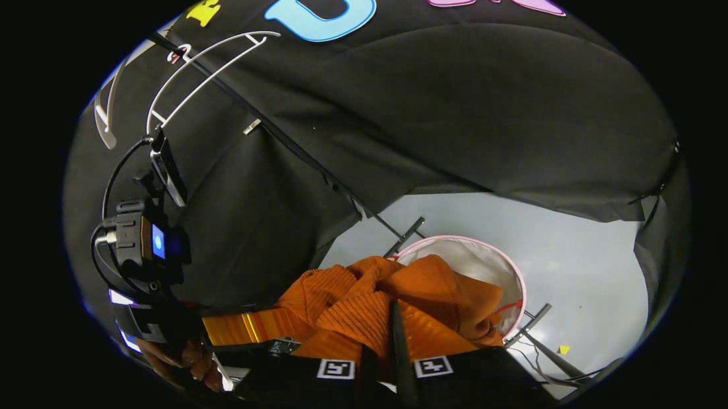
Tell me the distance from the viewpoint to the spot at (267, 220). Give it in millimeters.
1145 millimeters

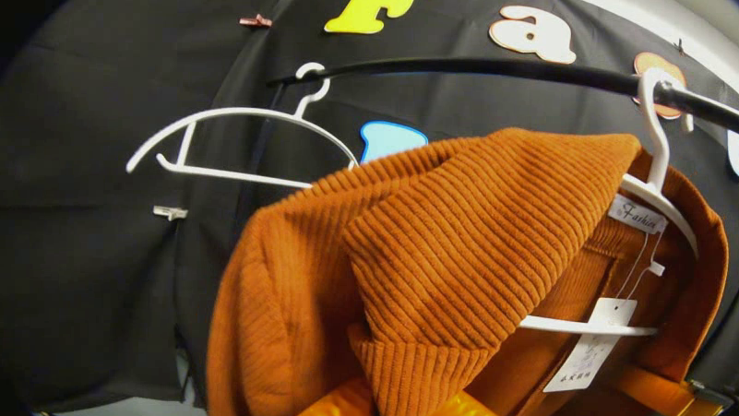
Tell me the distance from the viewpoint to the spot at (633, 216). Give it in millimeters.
112 millimeters

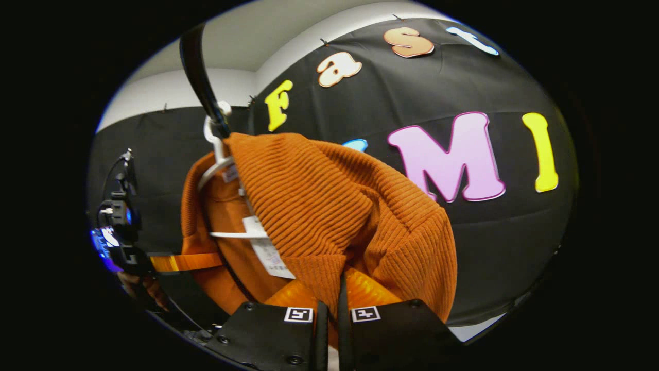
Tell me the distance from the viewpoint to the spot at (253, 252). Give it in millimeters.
181 millimeters

